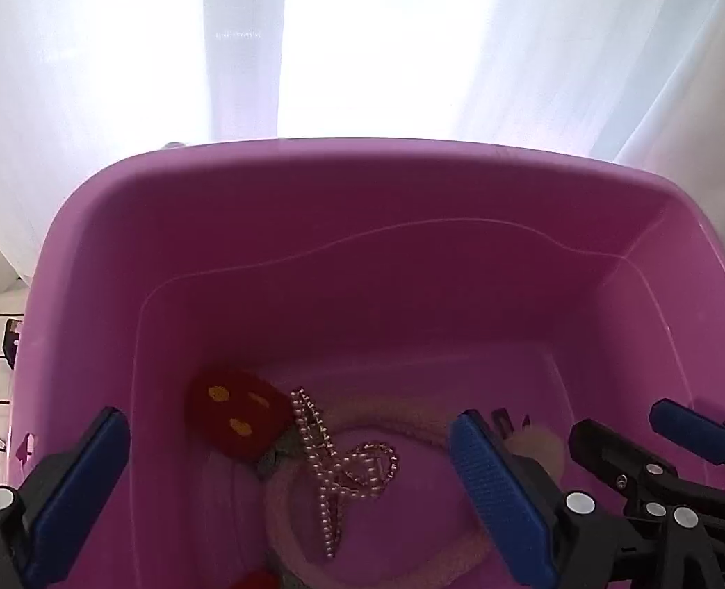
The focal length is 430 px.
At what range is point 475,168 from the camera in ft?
0.586

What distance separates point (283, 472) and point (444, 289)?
0.144 m

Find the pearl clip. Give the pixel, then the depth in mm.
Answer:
(326,470), 253 mm

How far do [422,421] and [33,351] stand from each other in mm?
239

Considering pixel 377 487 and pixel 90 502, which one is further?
pixel 377 487

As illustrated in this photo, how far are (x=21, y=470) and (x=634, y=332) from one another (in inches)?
13.47

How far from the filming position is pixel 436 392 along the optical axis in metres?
0.307

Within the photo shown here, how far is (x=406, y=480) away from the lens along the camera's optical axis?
0.889ft

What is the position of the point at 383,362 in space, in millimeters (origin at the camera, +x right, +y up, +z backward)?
(16, -49, -304)

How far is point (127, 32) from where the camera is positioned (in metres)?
0.142

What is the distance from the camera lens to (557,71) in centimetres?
18.3

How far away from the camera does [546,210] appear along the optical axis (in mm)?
210

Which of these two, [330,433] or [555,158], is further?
[330,433]

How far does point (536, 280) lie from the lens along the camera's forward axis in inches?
10.31

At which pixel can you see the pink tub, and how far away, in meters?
(430, 220), 0.200 meters

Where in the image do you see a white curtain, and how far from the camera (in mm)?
(83,5), 121 mm

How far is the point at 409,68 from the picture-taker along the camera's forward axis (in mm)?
210

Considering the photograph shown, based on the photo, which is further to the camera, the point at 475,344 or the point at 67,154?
the point at 475,344

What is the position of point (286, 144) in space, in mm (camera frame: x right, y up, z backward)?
(-28, 57, -154)

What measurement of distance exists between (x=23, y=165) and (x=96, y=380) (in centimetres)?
12.6
